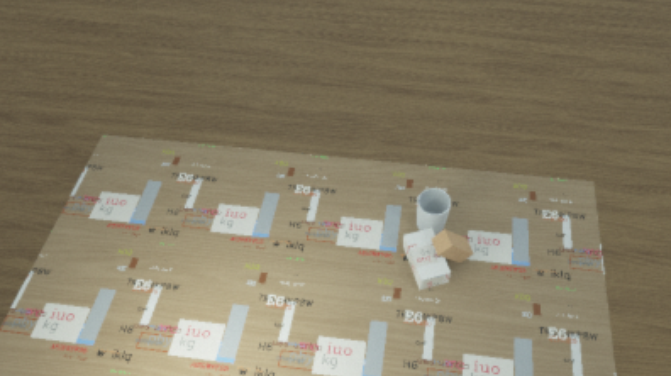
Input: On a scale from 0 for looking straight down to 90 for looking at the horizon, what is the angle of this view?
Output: Roughly 37 degrees
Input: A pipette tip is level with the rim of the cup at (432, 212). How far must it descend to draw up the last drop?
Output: Roughly 8.1 centimetres
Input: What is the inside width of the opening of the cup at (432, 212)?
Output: Roughly 6.4 centimetres
